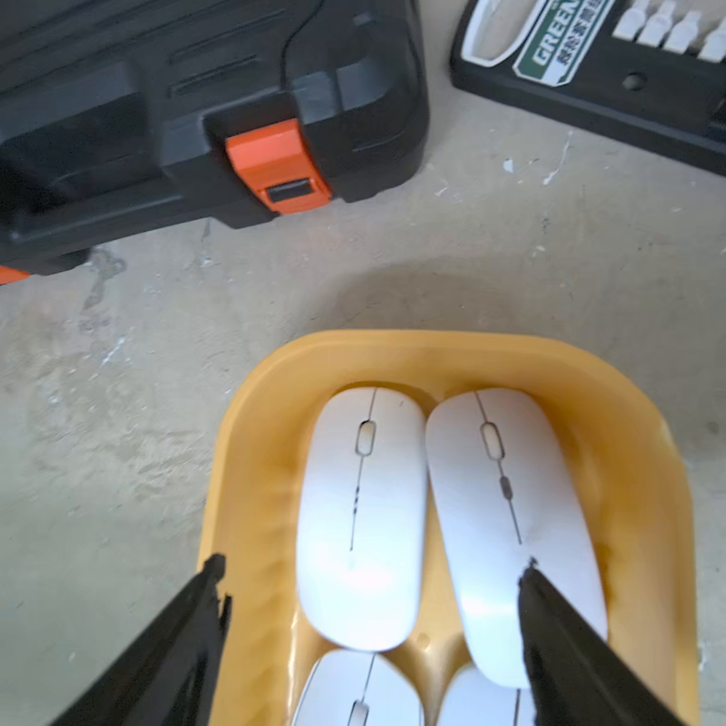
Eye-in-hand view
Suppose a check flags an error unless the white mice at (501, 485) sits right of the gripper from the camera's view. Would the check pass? yes
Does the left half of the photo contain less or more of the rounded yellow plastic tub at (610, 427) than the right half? less
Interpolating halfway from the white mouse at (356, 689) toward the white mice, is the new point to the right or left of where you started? right
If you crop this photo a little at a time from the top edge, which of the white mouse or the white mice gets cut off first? the white mice
